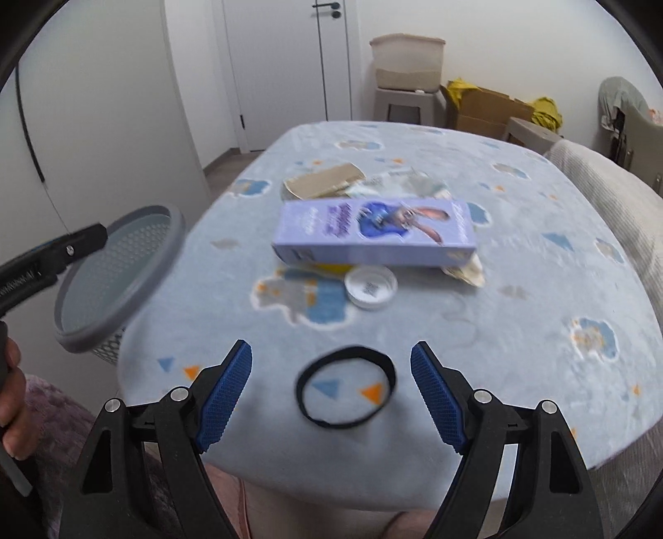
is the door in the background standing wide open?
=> no, it's shut
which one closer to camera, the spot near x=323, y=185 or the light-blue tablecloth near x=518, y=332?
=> The light-blue tablecloth
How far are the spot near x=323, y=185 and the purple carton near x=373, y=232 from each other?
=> ~9.9 cm
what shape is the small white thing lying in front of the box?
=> round, like a disc
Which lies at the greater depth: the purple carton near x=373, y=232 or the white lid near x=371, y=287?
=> The white lid
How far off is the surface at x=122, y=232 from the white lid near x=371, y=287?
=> ~43.0 cm
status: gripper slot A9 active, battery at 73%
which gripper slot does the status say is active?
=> slot A9
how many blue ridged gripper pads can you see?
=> there are two blue gripper pads.
